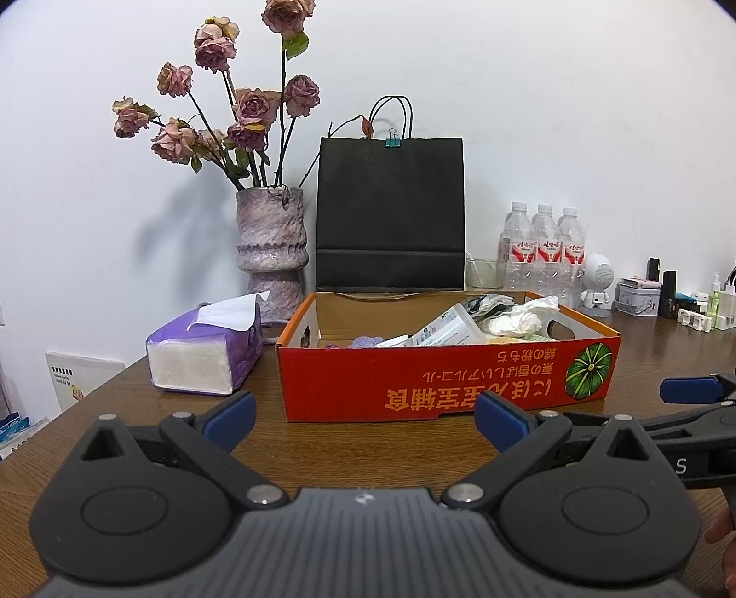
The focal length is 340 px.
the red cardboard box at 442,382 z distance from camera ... 28 cm
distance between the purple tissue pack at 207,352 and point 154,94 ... 77 cm
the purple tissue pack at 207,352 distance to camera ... 32 cm
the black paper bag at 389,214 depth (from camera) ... 57 cm
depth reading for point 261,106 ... 44 cm
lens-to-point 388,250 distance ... 58 cm
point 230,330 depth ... 33 cm
